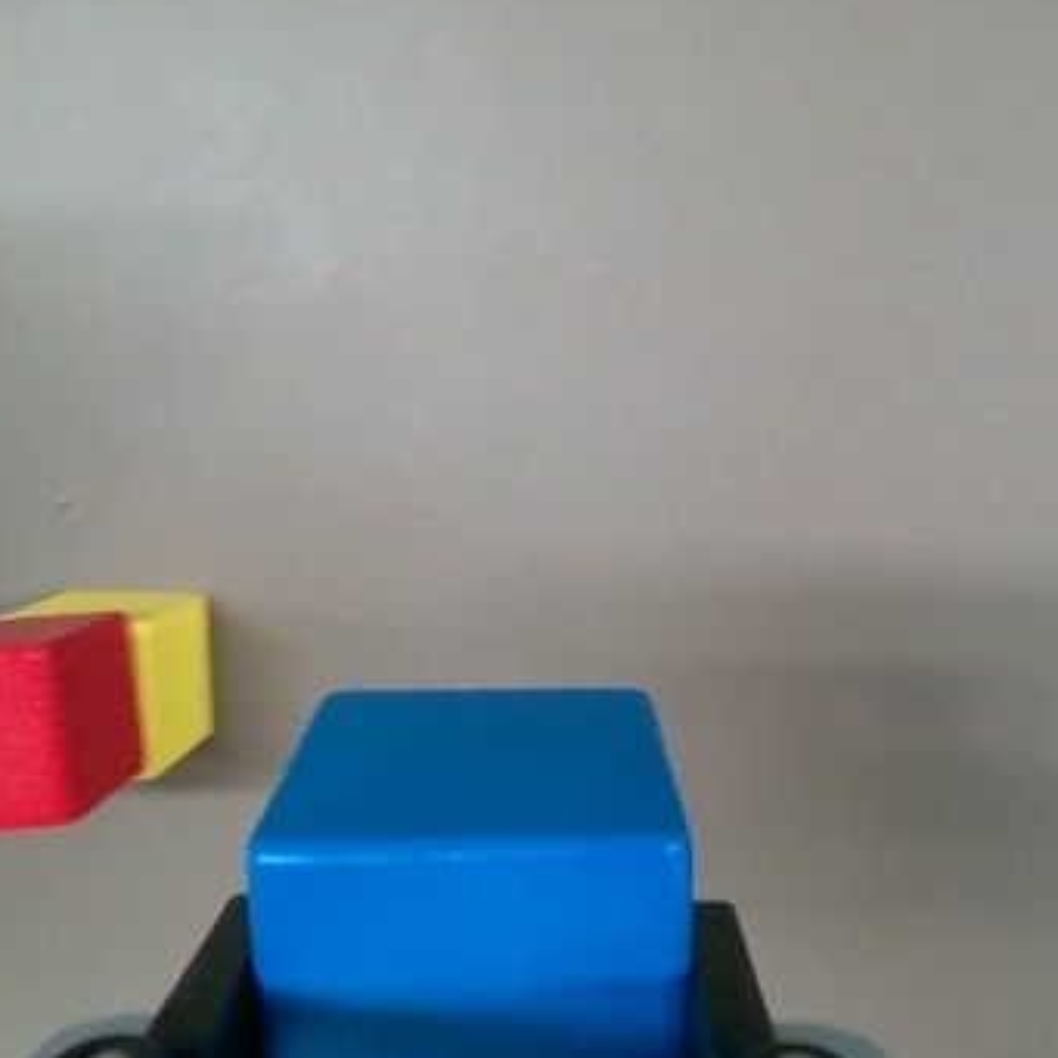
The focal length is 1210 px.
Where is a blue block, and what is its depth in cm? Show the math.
Position in the image: (470, 947)
Opposite edges: (252, 957), (690, 957)
Apparent size = 690 − 252 = 438 px
True size ≈ 4.9 cm
Distance = focal length × true size ÷ apparent size = 1210 × 4.9 ÷ 438 = 13.5 cm
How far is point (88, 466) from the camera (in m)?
0.401
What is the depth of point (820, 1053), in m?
0.116
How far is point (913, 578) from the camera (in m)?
0.386
